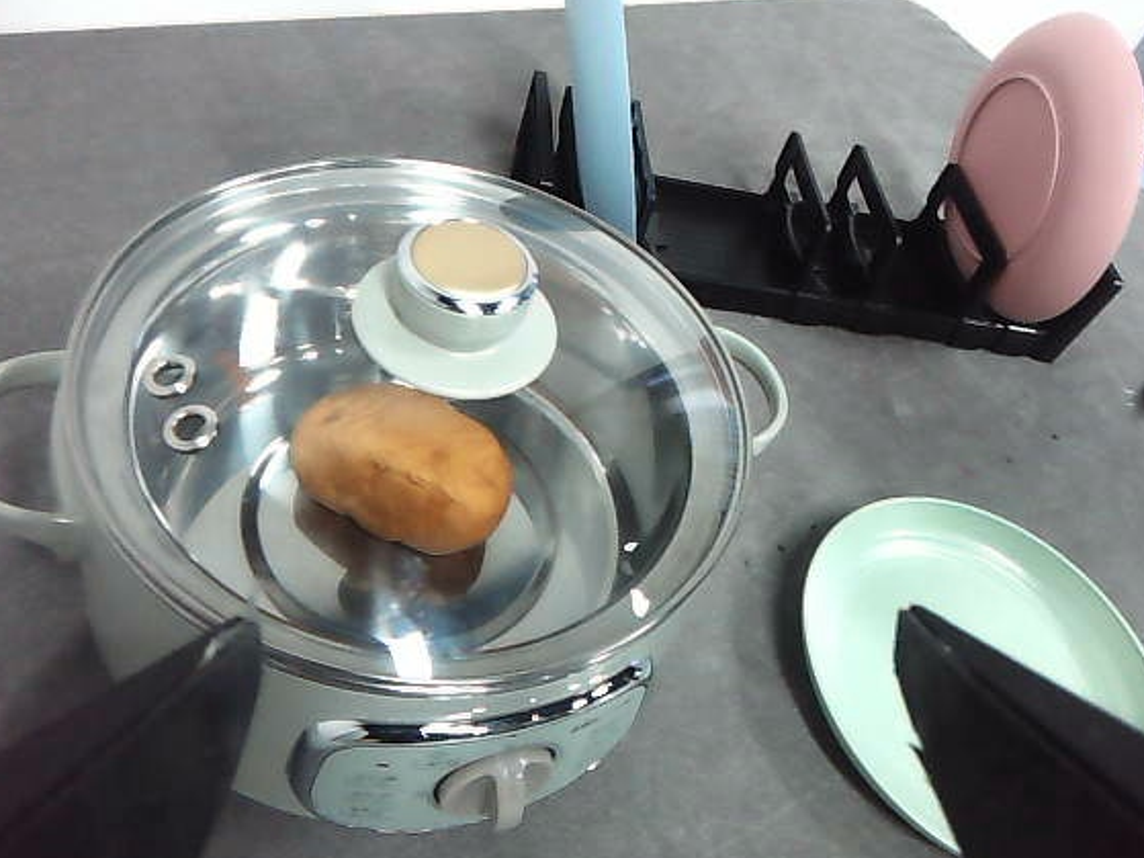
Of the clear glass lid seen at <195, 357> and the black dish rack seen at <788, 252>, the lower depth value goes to the clear glass lid.
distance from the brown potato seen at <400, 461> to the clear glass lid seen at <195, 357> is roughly 86 millimeters
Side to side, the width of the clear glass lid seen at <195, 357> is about 237 millimeters.
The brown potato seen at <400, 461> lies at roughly 363 millimeters from the camera.
